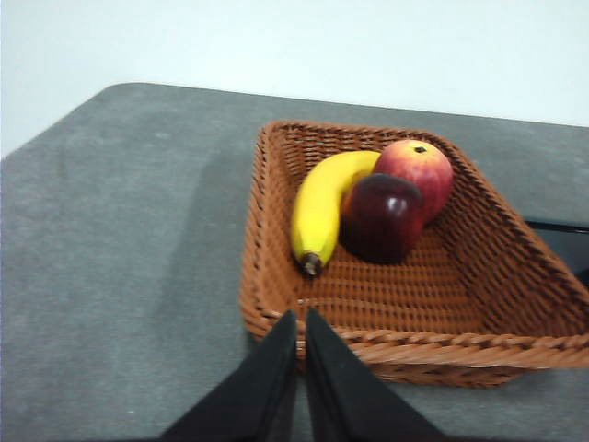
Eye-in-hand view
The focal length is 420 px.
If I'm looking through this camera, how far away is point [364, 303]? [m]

0.285 m

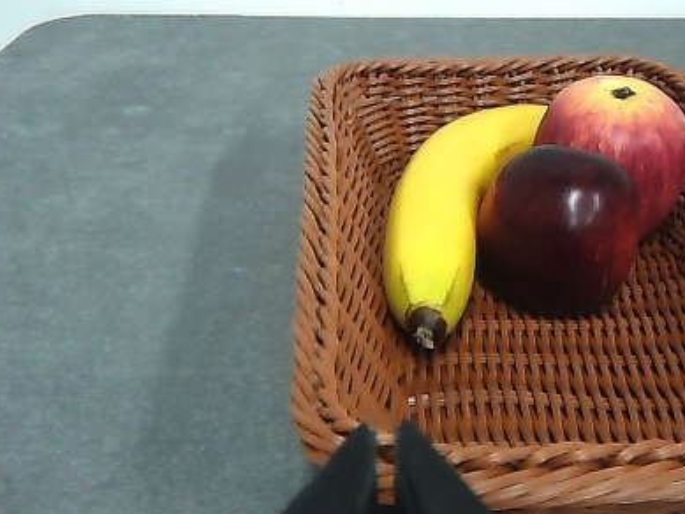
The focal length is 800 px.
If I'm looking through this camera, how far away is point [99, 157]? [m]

0.469 m

